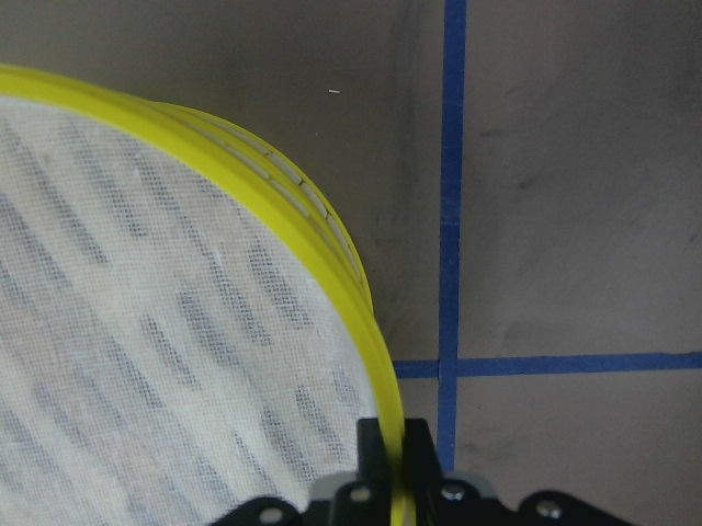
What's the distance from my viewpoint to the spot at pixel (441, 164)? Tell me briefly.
Maybe 24.5 cm.
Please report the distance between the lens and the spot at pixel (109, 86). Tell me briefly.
Close to 23.2 cm.
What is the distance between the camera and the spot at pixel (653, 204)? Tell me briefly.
It's roughly 25.2 cm from the lens.
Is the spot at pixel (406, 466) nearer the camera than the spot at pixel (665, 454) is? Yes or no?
yes
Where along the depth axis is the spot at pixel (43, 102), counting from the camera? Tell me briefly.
About 11.4 cm.
